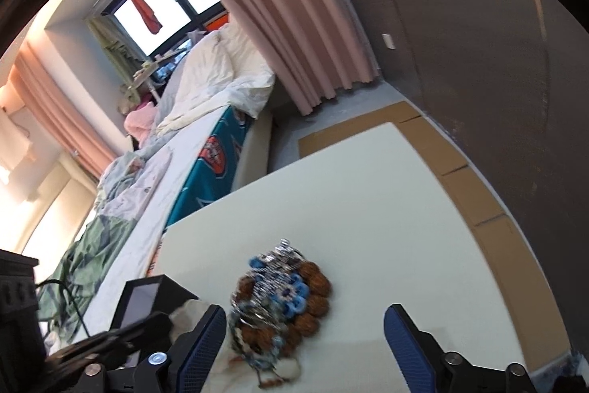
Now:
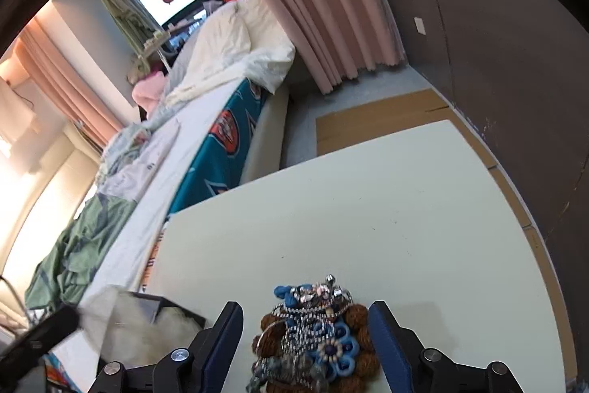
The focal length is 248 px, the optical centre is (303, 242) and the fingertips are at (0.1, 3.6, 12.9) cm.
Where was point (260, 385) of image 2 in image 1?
[235, 327]
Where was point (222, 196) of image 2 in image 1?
[211, 205]
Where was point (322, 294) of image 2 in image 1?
[280, 253]
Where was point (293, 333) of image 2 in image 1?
[260, 285]
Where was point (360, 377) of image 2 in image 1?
[313, 315]
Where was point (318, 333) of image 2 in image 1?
[278, 282]
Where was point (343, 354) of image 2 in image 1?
[297, 295]
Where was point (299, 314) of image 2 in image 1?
[264, 272]
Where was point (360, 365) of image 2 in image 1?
[310, 304]
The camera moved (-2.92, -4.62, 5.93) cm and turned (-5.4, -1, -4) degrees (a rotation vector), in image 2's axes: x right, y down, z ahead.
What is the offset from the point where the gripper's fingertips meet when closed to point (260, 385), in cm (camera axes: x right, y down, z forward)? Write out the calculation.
In image 1: (235, 327)
Lens distortion: too large to triangulate
Depth: about 14.1 cm
Right of the camera: about -2.8 cm
Down from the camera: about 9.3 cm
Offset = (right, down, depth) - fingertips = (-2.8, 9.3, 14.1) - (0.1, 3.6, 12.9) = (-2.9, 5.7, 1.2) cm
Between the fingers? no
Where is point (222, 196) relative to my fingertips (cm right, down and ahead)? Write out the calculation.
In image 1: (211, 205)
Lens distortion: too large to triangulate
Depth: about 33.9 cm
Right of the camera: about -11.6 cm
Down from the camera: about -6.6 cm
Offset = (right, down, depth) - fingertips = (-11.6, -6.6, 33.9) - (0.1, 3.6, 12.9) = (-11.7, -10.2, 21.0) cm
Between the fingers? no
